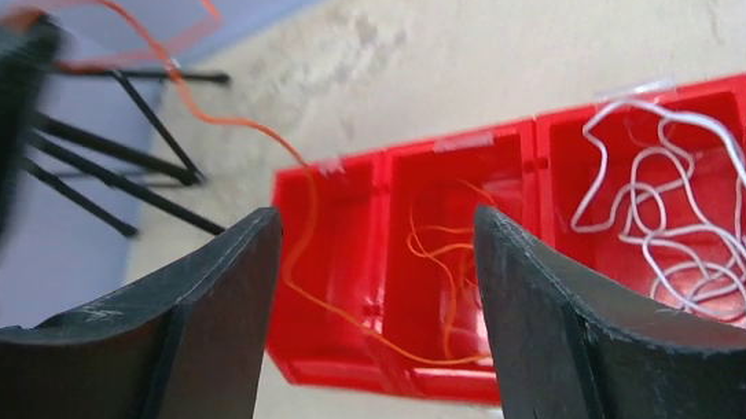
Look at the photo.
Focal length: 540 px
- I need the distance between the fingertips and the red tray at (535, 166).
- 0.215 metres.
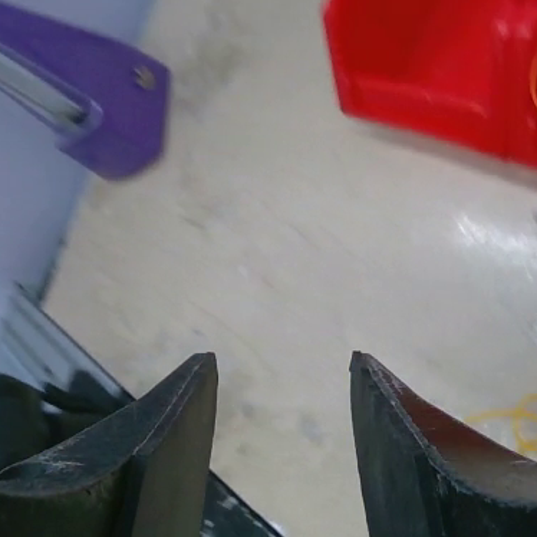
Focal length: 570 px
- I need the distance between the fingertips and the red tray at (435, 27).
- 0.297 metres.
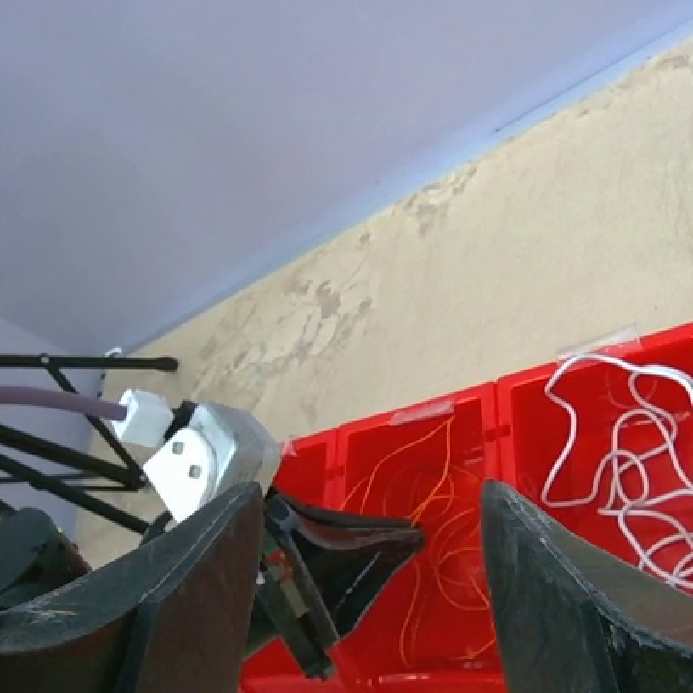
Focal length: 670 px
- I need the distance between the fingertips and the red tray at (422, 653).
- 0.323 metres.
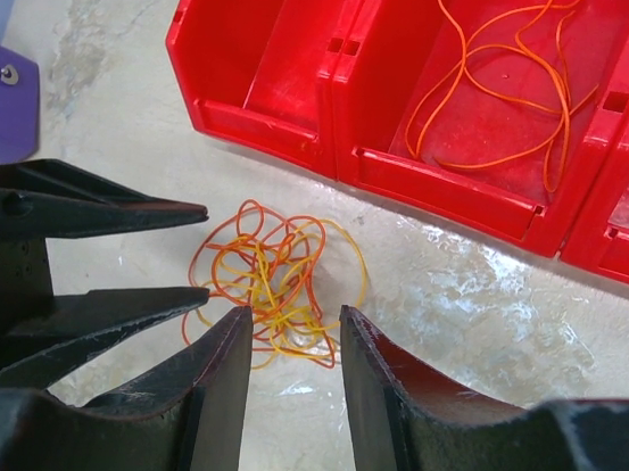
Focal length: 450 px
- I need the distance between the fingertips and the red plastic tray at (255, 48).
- 0.243 metres.
